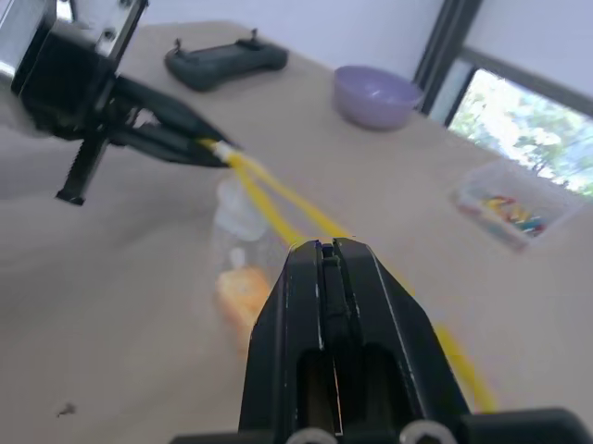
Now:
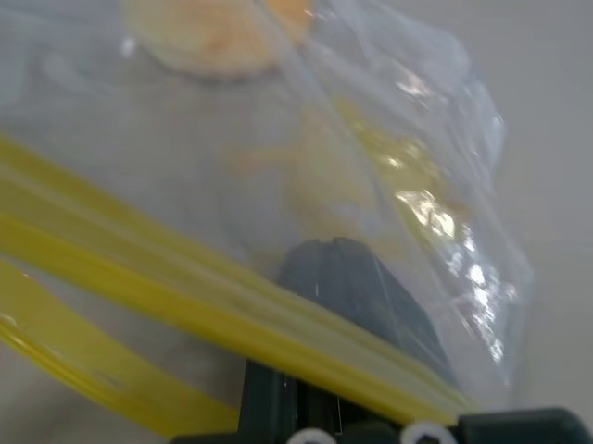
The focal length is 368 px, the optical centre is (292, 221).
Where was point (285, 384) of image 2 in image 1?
on the gripper
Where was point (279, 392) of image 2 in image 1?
on the gripper
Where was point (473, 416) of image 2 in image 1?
on the gripper
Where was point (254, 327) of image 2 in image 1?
out of view
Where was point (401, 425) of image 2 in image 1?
on the gripper
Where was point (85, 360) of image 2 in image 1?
out of view
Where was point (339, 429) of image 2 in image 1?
on the gripper
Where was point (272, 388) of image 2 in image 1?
on the gripper
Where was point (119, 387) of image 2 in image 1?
out of view
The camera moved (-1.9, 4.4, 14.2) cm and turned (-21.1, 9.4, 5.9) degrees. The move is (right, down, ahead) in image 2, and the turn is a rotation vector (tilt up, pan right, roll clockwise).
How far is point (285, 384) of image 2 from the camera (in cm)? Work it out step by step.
Match in image 1: it moves with the camera, so can't triangulate
Depth ≈ 6.7 cm
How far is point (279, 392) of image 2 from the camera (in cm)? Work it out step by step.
Match in image 1: it moves with the camera, so can't triangulate
Depth ≈ 6.5 cm
